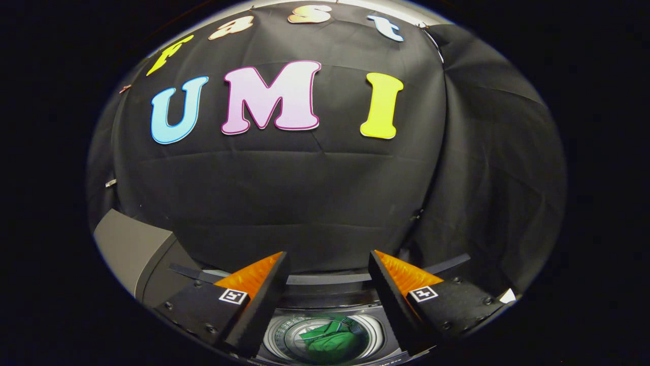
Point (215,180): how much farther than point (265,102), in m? roughly 0.084 meters
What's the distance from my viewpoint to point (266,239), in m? roughly 0.714 meters
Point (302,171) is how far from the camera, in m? roughly 0.611 meters
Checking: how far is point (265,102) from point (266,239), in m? roughly 0.683 meters
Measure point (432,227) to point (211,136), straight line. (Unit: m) roughly 1.103 meters
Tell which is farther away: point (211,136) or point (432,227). point (432,227)
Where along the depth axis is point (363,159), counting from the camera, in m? roughly 0.621 meters
